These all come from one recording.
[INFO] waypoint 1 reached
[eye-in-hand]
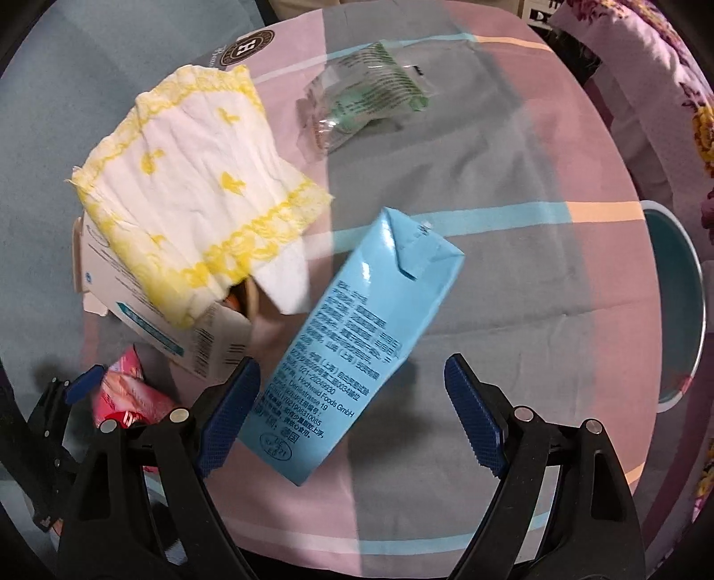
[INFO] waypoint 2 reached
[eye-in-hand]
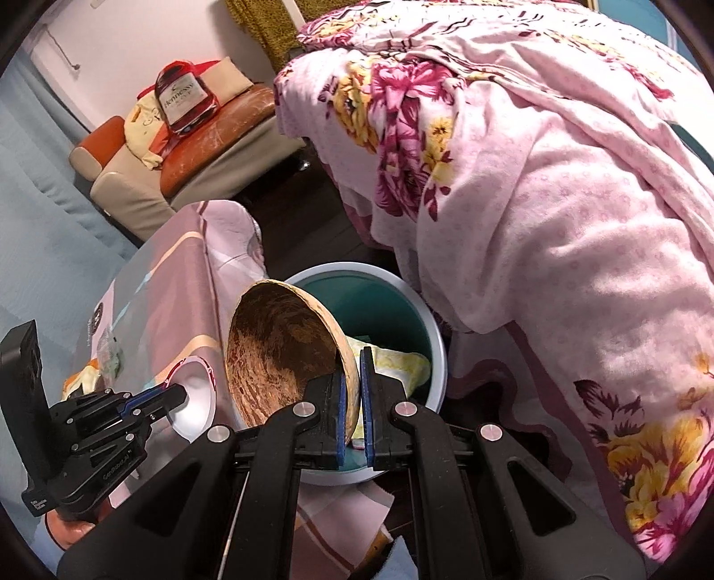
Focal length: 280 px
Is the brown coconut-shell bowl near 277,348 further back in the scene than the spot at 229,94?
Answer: no
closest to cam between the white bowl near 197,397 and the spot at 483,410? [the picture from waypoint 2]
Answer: the white bowl near 197,397
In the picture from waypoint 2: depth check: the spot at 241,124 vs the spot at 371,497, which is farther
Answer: the spot at 241,124
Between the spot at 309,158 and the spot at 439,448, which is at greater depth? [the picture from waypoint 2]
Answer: the spot at 309,158
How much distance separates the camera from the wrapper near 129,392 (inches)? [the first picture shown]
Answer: 5.8 inches
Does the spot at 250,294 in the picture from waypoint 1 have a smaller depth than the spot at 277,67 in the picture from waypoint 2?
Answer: yes
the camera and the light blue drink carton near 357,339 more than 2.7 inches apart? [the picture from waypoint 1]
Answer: yes
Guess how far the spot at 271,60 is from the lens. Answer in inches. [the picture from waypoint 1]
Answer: 8.5 inches
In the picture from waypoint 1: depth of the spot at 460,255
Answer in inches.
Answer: 4.0 inches
